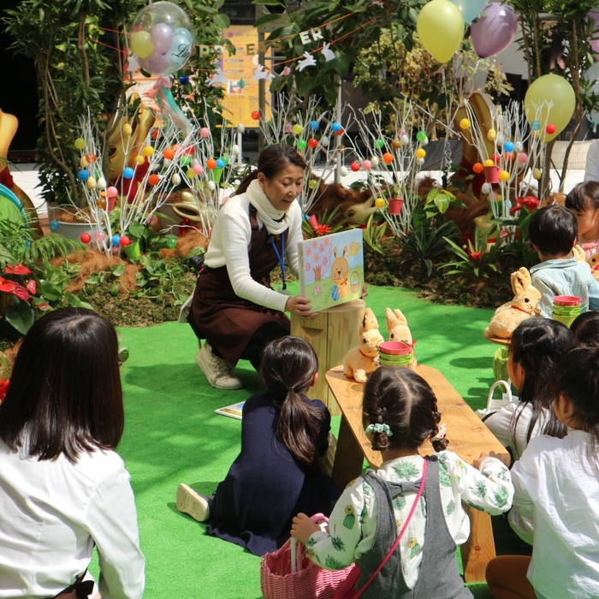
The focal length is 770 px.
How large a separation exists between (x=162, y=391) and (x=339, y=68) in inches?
122

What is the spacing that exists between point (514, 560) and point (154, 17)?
4447mm

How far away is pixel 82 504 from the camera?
61.8 inches

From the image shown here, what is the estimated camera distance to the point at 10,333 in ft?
12.7

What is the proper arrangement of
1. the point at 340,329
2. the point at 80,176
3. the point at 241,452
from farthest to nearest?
the point at 80,176 > the point at 340,329 > the point at 241,452

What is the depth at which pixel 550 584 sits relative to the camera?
2.05 metres

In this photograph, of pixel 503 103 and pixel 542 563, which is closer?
pixel 542 563

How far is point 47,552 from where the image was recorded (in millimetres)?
1580

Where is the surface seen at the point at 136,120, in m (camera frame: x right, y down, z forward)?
(-1.36, -1.49, 6.39)

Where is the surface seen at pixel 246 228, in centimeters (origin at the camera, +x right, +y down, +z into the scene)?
(-27, -36, 387)

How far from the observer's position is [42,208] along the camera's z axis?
805 cm

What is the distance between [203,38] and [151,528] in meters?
4.84

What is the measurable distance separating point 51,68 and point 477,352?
3906mm

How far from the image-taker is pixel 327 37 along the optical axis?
20.1 feet

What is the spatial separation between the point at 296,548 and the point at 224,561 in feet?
1.77

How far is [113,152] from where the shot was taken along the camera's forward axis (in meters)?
6.25

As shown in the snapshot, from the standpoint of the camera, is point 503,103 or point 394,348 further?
point 503,103

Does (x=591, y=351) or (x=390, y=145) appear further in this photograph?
(x=390, y=145)

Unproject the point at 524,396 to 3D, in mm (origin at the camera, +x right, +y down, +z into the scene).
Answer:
(757, 326, 2576)

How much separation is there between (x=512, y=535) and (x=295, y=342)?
1.03 meters

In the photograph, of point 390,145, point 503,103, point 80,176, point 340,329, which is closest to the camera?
point 340,329

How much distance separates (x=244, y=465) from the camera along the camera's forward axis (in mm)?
2684

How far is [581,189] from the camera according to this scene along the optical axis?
4.30 meters
